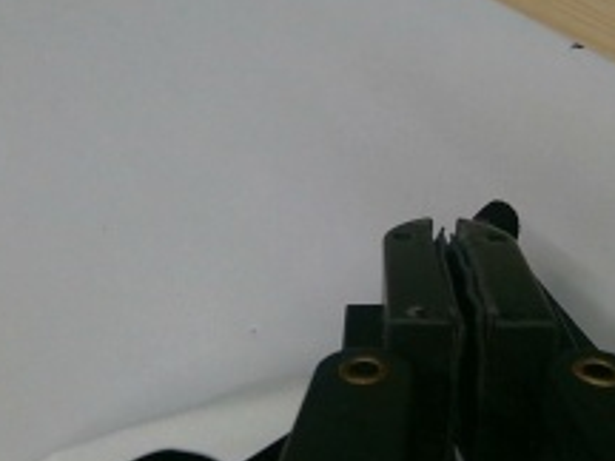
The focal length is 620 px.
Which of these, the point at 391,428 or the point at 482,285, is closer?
the point at 391,428

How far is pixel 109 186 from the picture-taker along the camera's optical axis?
0.188m

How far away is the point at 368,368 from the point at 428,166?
0.104 metres

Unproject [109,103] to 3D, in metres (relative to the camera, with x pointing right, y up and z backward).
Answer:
(-0.063, 0.041, -0.208)

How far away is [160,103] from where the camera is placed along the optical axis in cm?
20.4

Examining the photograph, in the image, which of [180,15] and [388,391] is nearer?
[388,391]

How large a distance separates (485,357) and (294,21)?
16.7cm

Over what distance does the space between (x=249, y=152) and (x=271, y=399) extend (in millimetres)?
76

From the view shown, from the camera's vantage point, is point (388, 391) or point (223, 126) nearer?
point (388, 391)

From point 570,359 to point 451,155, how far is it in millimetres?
106

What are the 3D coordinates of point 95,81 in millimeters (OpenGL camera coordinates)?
(-70, 50, -217)

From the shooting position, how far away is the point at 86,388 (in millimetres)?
153

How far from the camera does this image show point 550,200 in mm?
154

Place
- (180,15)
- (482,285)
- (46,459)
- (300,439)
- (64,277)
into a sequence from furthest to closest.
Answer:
1. (180,15)
2. (64,277)
3. (46,459)
4. (482,285)
5. (300,439)

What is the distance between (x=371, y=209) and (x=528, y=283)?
85mm

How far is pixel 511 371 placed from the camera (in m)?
0.073

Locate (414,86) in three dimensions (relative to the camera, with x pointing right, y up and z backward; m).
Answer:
(0.033, 0.044, -0.186)

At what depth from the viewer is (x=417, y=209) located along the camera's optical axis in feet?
0.529

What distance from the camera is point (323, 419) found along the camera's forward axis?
0.209 feet

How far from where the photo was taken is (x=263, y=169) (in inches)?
7.08

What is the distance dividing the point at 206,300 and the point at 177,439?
0.035 meters

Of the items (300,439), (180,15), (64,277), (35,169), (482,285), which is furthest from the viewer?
(180,15)

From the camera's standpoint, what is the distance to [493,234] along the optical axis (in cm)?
10.2
